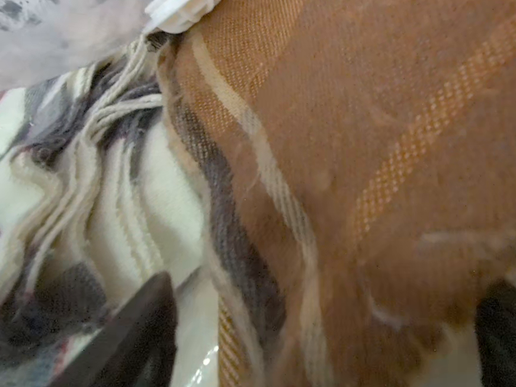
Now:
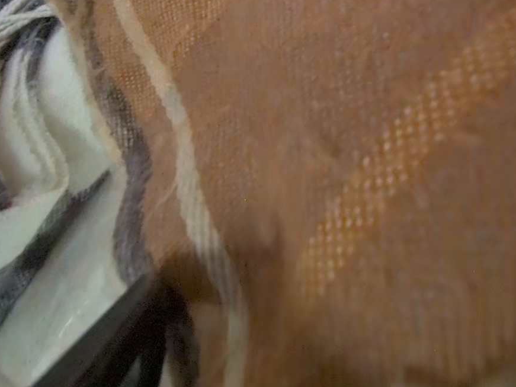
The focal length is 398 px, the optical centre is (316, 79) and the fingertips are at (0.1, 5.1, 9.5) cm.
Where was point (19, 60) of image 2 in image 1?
[121, 151]
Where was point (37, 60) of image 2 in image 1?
[139, 153]
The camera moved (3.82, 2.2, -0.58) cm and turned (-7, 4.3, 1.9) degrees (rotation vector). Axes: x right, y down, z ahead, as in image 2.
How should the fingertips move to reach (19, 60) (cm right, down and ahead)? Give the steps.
Same point in image 1: (121, 151)
Lens distortion: small
Without the rotation = (121, 151) rotated by (7, -4.3, -1.9) degrees = (88, 111)
Shift in x = 88 − 19 = 69 px
Pixels from centre = 88 − 316 = -228 px
Depth = (focal length × move right − pixels from centre × move ahead) ÷ shift = (398 × 3.82 − (-228) × (-0.58)) ÷ 69 = (1520.36 − 132.24) ÷ 69 = 1388.12 ÷ 69 = 20.1 cm
Right of the camera = (x − centre x) × depth ÷ focal length = (19 − 316) × 20.1 ÷ 398 = -15.0 cm
Down from the camera = (y − centre y) × depth ÷ focal length = (60 − 79) × 20.1 ÷ 398 = -1.0 cm
Offset = (right, down, depth) − fingertips = (-15.0, -1.0, 20.1) − (0.1, 5.1, 9.5) = (-15.1, -6.1, 10.6) cm
Would the fingertips close on that exact spot? no
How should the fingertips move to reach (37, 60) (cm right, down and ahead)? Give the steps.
Same point in image 1: (139, 153)
Lens distortion: small
Without the rotation = (139, 153) rotated by (7, -4.3, -1.9) degrees = (107, 112)
Shift in x = 107 − 37 = 70 px
Pixels from centre = 107 − 316 = -209 px
Depth = (focal length × move right − pixels from centre × move ahead) ÷ shift = (398 × 3.82 − (-209) × (-0.58)) ÷ 70 = (1520.36 − 121.22) ÷ 70 = 1399.14 ÷ 70 = 20.0 cm
Right of the camera = (x − centre x) × depth ÷ focal length = (37 − 316) × 20.0 ÷ 398 = -14.0 cm
Down from the camera = (y − centre y) × depth ÷ focal length = (60 − 79) × 20.0 ÷ 398 = -1.0 cm
Offset = (right, down, depth) − fingertips = (-14.0, -1.0, 20.0) − (0.1, 5.1, 9.5) = (-14.1, -6.1, 10.5) cm
Would the fingertips close on that exact spot? no
